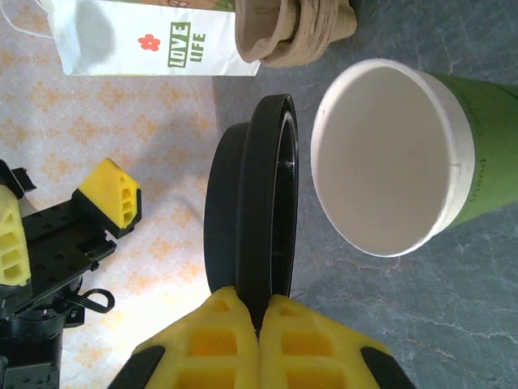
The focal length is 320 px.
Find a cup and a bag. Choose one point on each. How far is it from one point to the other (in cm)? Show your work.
Cup: pixel (414, 147), depth: about 12.5 cm
Bag: pixel (128, 38), depth: about 37.2 cm
Offset in the image plane: about 27.4 cm
Depth offset = 37.2 - 12.5 = 24.7 cm
Straight-line distance = sqrt(offset in the image plane^2 + depth offset^2) = sqrt(27.4^2 + 24.7^2) = 36.9 cm
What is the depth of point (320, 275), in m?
0.403
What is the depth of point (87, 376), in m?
0.708
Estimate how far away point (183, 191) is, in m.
0.763
